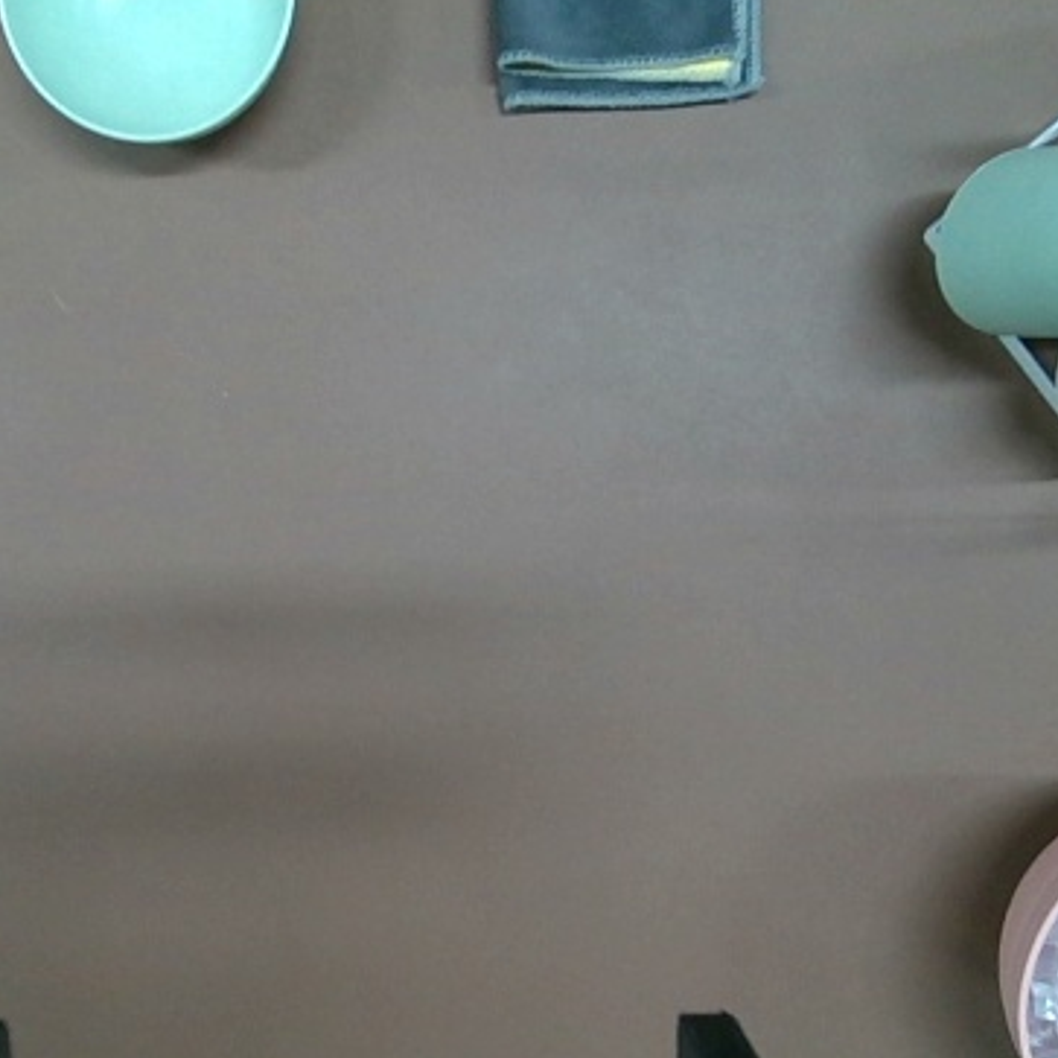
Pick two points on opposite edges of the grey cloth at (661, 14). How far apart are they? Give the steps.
Real span: about 12.3 cm
Opposite edges: (496, 14), (759, 14)
Apparent span = 759 - 496 = 263 px
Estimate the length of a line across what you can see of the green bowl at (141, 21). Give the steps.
Real span: about 13.0 cm
Opposite edges: (4, 30), (287, 30)
Apparent span = 287 - 4 = 283 px
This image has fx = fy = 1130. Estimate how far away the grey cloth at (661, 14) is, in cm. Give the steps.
Depth = focal length * real span / apparent span = 1130 * 12.3 / 263 = 52.8 cm
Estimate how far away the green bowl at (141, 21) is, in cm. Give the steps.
Depth = focal length * real span / apparent span = 1130 * 13.0 / 283 = 51.9 cm
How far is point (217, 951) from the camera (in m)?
0.626
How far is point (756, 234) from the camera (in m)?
0.548
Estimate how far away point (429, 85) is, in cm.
54.8
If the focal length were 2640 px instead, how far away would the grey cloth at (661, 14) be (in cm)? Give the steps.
Depth = focal length * real span / apparent span = 2640 * 12.3 / 263 = 123.5 cm
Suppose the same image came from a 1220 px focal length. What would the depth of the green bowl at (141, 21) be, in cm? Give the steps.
Depth = focal length * real span / apparent span = 1220 * 13.0 / 283 = 56.0 cm
